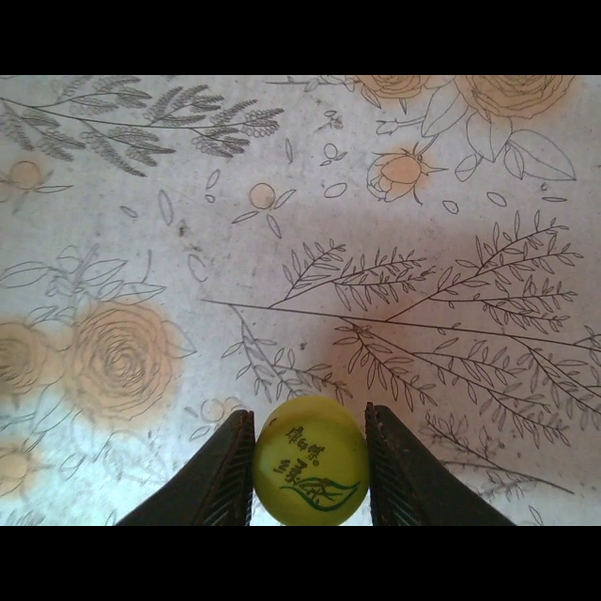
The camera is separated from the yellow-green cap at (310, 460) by 0.086 meters.
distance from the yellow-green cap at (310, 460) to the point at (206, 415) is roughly 0.053 meters
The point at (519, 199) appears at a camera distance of 0.122 meters.
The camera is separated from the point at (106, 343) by 0.129 meters.
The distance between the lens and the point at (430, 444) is 0.121 meters.
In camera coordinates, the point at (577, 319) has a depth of 0.120 meters.
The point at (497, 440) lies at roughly 0.120 meters from the camera.
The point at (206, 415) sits 0.126 meters from the camera.
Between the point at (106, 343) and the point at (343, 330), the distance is 0.084 meters.
